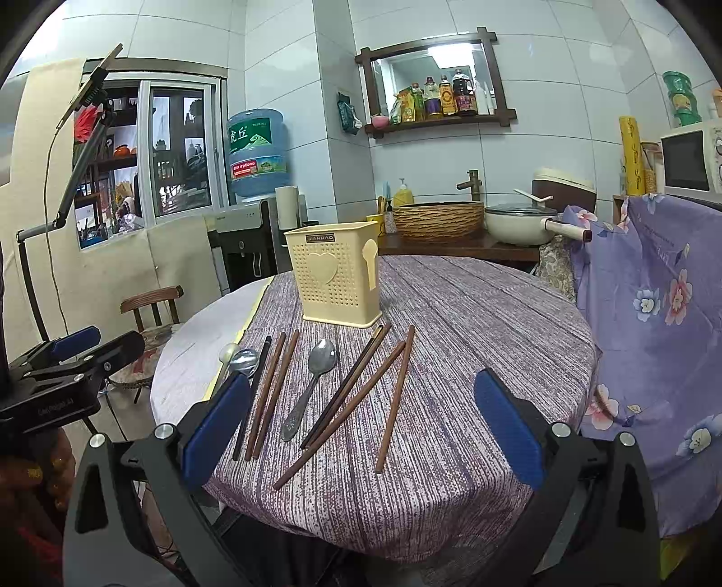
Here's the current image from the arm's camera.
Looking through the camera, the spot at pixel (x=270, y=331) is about 17.7 inches away.
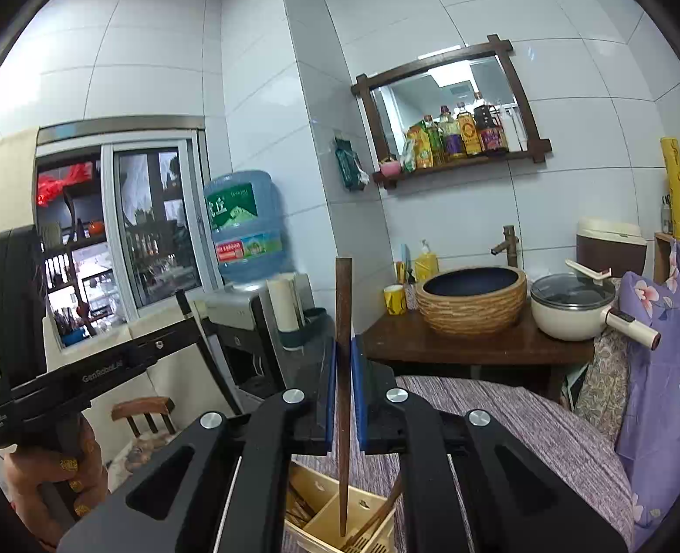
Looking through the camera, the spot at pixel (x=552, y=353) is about 20.1 inches away.
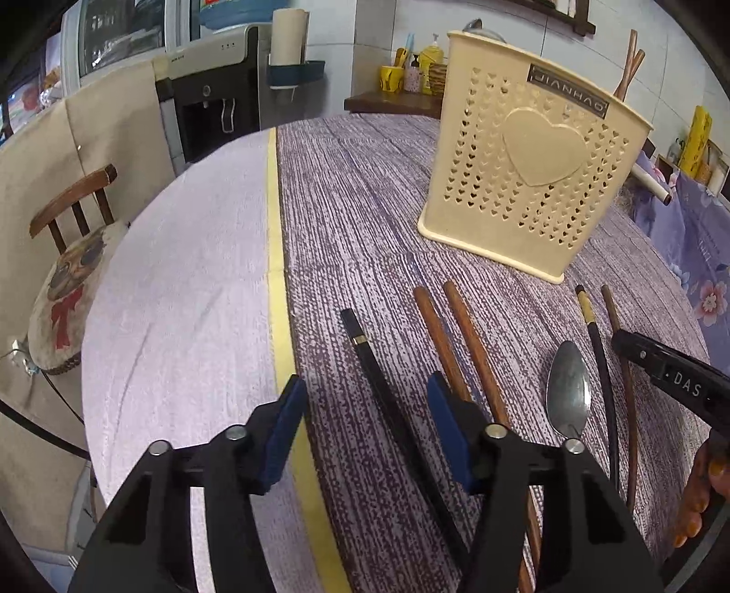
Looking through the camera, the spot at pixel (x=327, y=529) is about 3.5 inches away.
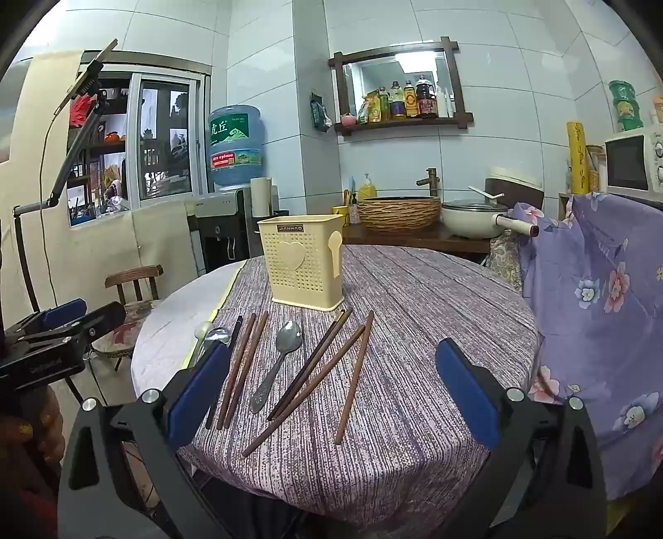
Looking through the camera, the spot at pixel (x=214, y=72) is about 40.8 inches away.
